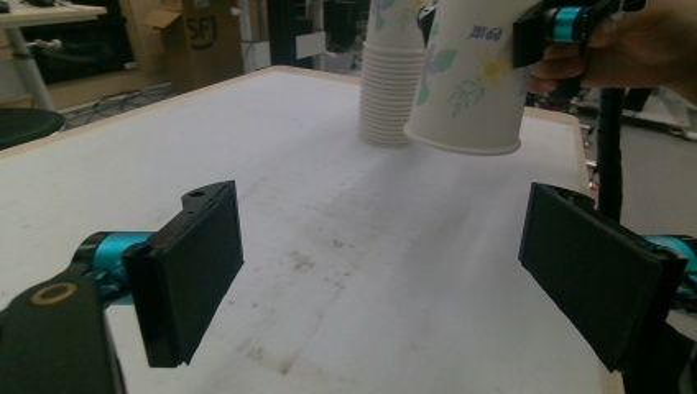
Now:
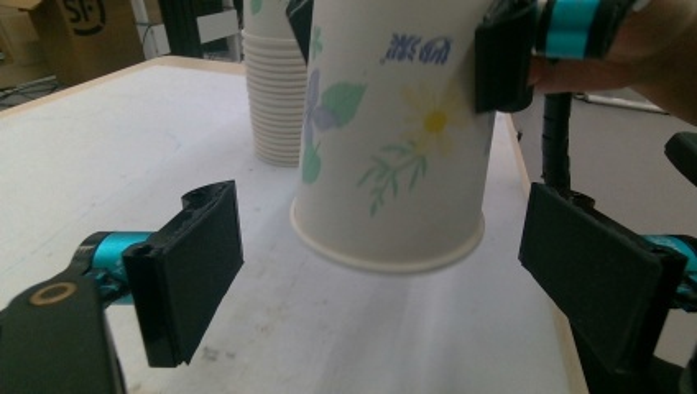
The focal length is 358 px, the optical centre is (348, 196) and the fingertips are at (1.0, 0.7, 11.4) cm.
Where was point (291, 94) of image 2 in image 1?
[399, 90]
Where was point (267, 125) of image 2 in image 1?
[375, 114]
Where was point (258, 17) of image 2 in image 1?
[380, 33]
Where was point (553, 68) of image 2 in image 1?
[596, 66]
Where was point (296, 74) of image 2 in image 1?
[403, 75]
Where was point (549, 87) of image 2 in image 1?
[597, 82]
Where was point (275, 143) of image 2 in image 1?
[379, 128]
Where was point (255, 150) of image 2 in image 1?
[360, 134]
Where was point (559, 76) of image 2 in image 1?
[603, 73]
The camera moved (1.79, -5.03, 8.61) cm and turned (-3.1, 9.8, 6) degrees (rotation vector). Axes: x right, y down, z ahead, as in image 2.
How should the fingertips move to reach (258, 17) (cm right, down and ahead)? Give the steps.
In image 1: (380, 33)
Lens distortion: small
Without the rotation = (380, 33) rotated by (3.1, -9.8, -6) degrees = (300, 9)
Shift in x = 300 - 258 = 42 px
Pixels from centre = 300 - 348 = -48 px
Depth = (focal length · move right - pixels from centre · move ahead) / shift = (358 · 1.79 - (-48) · 8.61) / 42 = (640.82 - (-413.28)) / 42 = 1054.1 / 42 = 25.1 cm
Right of the camera ≈ -6.3 cm
Down from the camera ≈ -12.8 cm
Offset = (right, down, depth) - fingertips = (-6.3, -12.8, 25.1) - (1.0, 0.7, 11.4) = (-7.3, -13.5, 13.7) cm
Between the fingers? no
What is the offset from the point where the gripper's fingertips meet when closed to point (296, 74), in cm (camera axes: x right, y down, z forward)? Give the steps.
In image 1: (403, 75)
Lens distortion: small
Without the rotation = (403, 75) rotated by (3.1, -9.8, -6) degrees = (328, 52)
Shift in x = 328 - 296 = 32 px
Pixels from centre = 328 - 348 = -20 px
Depth = (focal length · move right - pixels from centre · move ahead) / shift = (358 · 1.79 - (-20) · 8.61) / 32 = (640.82 - (-172.2)) / 32 = 813.02 / 32 = 25.4 cm
Right of the camera = (x - centre x) · depth / focal length = (296 - 348) · 25.4 / 358 = -3.7 cm
Down from the camera = (y - centre y) · depth / focal length = (74 - 196) · 25.4 / 358 = -8.7 cm
Offset = (right, down, depth) - fingertips = (-3.7, -8.7, 25.4) - (1.0, 0.7, 11.4) = (-4.7, -9.4, 14.0) cm
Between the fingers? no
